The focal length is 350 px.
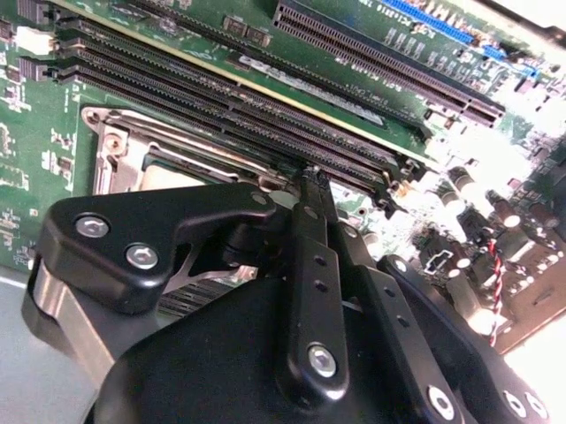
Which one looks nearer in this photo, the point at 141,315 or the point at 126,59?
the point at 141,315

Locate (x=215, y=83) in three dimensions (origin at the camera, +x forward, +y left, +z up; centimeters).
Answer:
(13.4, 2.6, 4.9)

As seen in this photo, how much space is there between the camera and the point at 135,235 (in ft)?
0.25

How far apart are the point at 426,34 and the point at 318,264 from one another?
0.09 meters

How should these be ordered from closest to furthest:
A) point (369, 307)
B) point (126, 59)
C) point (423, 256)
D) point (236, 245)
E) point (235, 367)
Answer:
point (235, 367) < point (369, 307) < point (236, 245) < point (126, 59) < point (423, 256)

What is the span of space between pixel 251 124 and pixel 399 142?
0.194 ft

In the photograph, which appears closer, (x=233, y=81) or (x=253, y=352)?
(x=253, y=352)

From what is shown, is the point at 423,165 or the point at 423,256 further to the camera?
the point at 423,256

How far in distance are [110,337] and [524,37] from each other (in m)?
0.09

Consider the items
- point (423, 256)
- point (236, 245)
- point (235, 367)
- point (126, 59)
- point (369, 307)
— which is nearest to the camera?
point (235, 367)

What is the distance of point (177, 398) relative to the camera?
52 mm

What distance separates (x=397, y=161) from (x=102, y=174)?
5.07 inches

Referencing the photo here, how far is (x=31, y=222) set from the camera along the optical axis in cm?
18.4

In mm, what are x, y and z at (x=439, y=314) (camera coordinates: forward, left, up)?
(101, -46, -30)

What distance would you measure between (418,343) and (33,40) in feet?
0.48

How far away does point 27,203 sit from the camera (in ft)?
0.58

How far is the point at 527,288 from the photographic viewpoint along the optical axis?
0.527ft

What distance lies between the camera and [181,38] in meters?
0.11

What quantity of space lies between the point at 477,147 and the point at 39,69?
168 mm

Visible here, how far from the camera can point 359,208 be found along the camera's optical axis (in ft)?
0.54

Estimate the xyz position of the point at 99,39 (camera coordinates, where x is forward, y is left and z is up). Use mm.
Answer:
(126, 67, 62)

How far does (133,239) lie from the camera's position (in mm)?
74

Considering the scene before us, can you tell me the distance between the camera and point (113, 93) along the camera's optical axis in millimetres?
136
